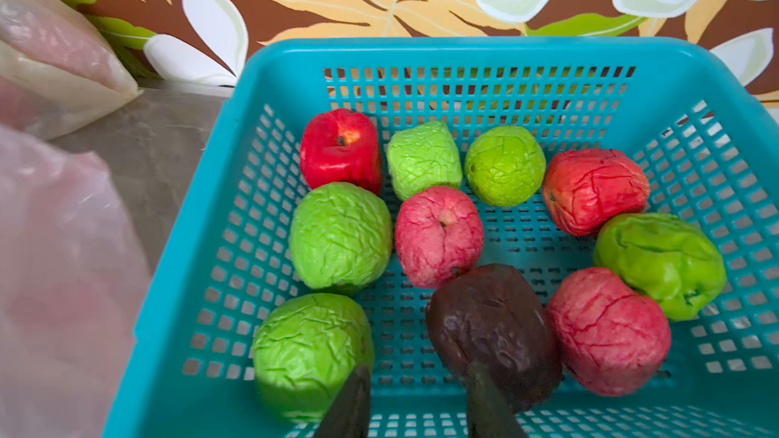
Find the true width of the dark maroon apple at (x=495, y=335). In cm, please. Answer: 6.7 cm
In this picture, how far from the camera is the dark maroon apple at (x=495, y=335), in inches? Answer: 6.8 in
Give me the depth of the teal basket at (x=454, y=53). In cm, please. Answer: 23.9 cm
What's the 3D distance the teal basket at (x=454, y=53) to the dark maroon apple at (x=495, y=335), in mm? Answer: 188 mm
